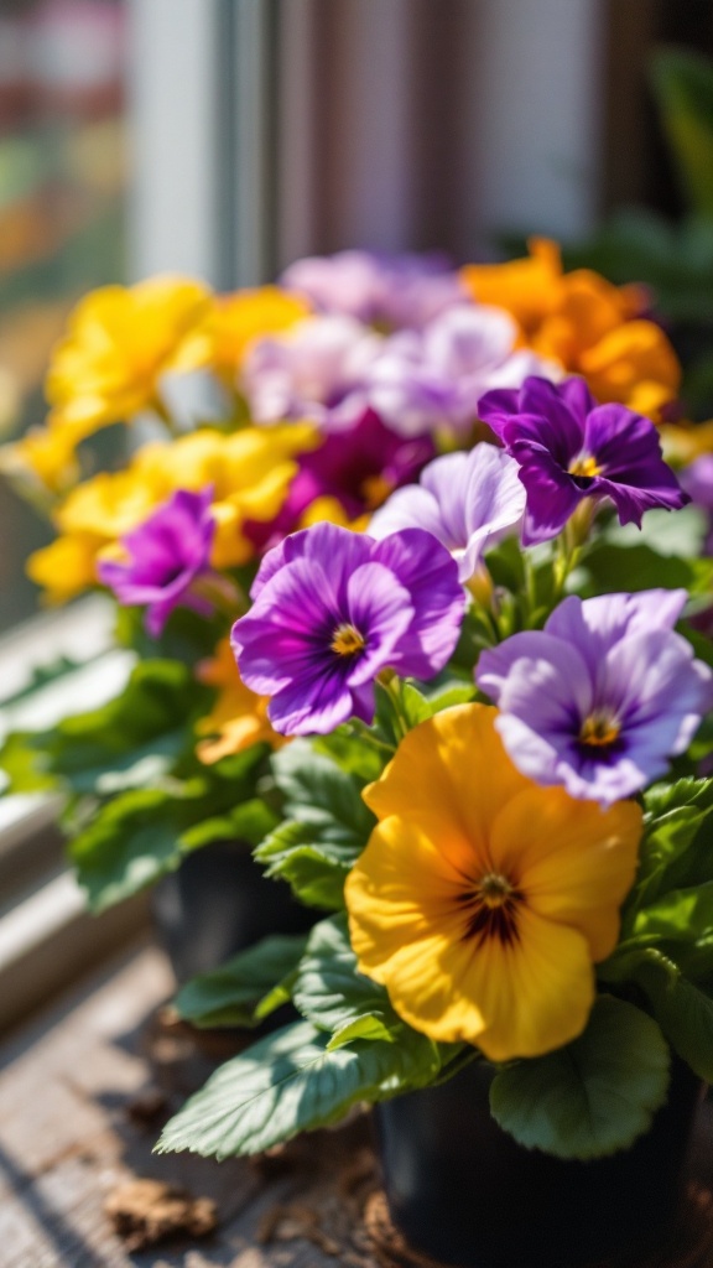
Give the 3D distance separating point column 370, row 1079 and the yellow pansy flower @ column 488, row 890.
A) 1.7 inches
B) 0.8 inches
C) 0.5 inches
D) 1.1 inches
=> A) 1.7 inches
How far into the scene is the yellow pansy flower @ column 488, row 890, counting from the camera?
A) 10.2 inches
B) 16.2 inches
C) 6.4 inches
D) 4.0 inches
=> B) 16.2 inches
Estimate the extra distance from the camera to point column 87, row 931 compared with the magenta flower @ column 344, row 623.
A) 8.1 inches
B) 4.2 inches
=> A) 8.1 inches
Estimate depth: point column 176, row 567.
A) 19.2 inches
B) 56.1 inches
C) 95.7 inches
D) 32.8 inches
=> A) 19.2 inches
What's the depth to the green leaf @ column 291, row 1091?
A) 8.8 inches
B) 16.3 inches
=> B) 16.3 inches
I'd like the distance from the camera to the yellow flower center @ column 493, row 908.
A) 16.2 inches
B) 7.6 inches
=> A) 16.2 inches
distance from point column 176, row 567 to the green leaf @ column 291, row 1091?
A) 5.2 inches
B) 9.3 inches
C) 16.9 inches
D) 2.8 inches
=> A) 5.2 inches
